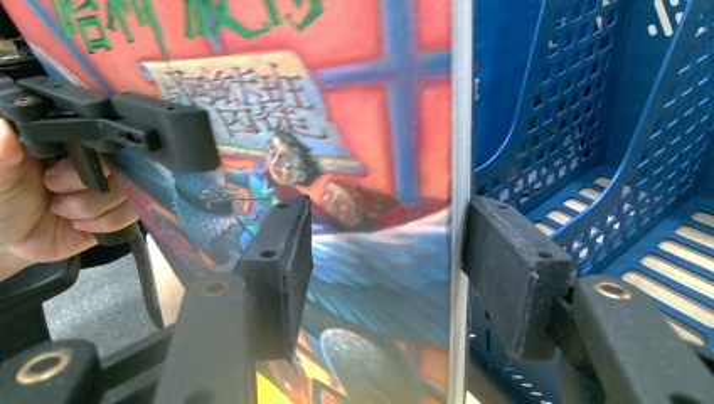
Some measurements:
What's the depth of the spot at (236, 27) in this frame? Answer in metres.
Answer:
0.098 metres.
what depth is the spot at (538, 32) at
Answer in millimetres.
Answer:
Around 261 millimetres.
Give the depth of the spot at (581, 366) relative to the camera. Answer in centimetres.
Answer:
It's about 6.3 centimetres away.
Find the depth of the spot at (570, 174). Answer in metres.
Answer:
Its depth is about 0.356 metres.
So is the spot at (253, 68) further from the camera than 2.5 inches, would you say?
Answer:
yes
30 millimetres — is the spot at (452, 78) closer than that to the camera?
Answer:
no
